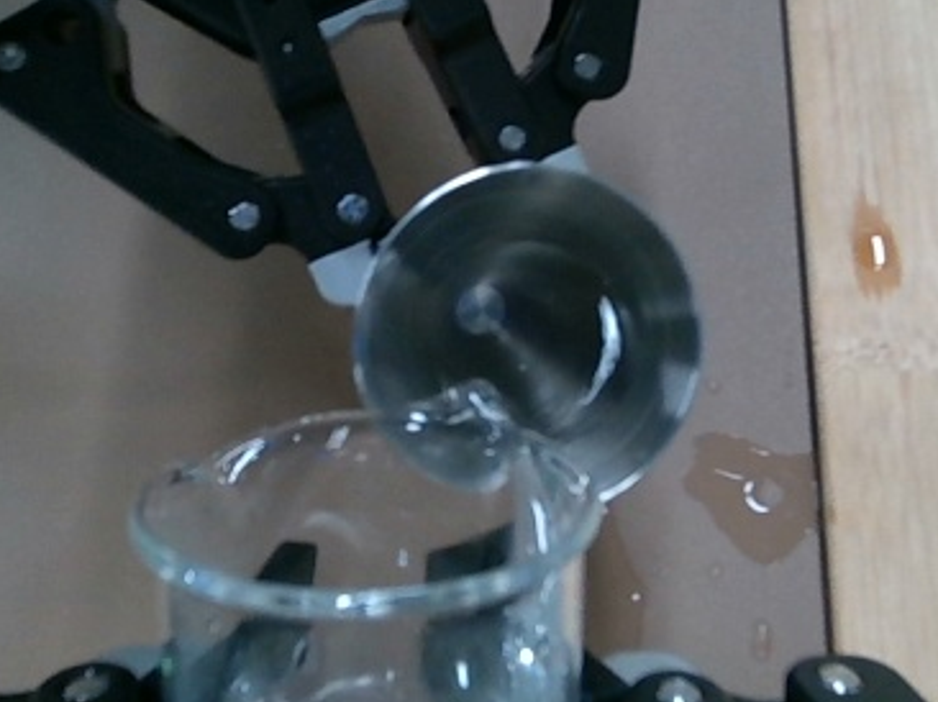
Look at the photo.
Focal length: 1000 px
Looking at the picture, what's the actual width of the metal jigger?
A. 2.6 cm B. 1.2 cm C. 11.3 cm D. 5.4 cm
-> D. 5.4 cm
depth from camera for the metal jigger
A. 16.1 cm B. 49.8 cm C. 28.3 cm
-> A. 16.1 cm
